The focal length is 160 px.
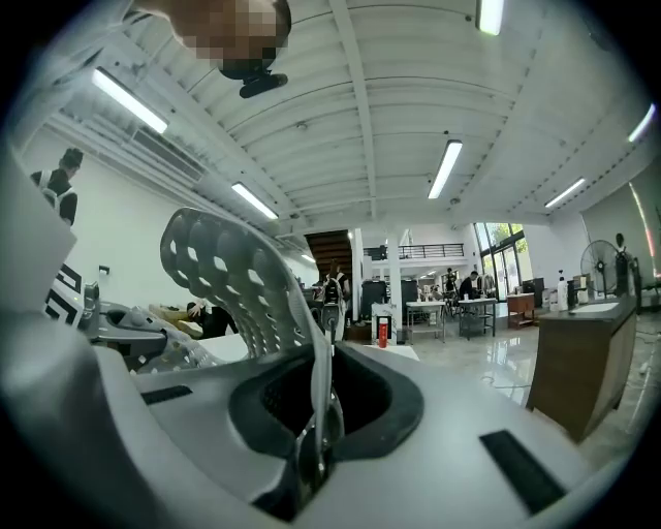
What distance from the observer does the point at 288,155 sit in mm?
1844

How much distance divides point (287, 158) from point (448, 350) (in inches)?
148.04

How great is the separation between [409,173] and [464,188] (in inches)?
48.47

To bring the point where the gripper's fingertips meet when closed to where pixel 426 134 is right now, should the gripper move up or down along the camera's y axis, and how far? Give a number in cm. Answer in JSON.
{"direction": "up", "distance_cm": 164.9}

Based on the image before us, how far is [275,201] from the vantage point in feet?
9.34

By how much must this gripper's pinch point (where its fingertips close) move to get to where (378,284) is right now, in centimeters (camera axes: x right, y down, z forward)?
(105.4, 33.5, 316.5)

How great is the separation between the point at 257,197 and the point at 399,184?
2.38 metres

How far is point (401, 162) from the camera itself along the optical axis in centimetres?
190.0

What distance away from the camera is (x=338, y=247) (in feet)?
14.25

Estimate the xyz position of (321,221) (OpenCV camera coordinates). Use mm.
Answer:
(-194, -1075, 3646)

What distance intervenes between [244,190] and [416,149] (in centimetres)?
249.5

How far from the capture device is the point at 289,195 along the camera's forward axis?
2.77 metres

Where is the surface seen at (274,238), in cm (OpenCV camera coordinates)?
(-152.1, -78.0, 410.8)

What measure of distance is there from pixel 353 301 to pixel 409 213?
2.39 meters

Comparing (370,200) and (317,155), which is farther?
(370,200)

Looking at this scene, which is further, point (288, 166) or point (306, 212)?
point (306, 212)

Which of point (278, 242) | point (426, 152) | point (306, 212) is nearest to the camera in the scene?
point (426, 152)

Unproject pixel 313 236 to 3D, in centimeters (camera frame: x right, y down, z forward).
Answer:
(-45.6, -85.1, 428.8)

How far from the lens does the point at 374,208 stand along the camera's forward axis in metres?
2.90

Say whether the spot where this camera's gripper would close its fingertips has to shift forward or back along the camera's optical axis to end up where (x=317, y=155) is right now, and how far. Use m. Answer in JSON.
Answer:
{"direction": "forward", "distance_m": 1.761}

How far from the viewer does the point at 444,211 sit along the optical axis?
115.97 inches

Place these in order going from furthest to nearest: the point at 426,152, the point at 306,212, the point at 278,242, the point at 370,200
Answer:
the point at 278,242 > the point at 306,212 > the point at 370,200 > the point at 426,152

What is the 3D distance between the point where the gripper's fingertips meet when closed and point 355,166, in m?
2.52

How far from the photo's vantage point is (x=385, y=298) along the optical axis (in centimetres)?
319.5

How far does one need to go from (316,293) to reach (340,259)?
1.33 metres

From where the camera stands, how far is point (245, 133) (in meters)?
1.42

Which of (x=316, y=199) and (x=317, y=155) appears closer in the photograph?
(x=317, y=155)
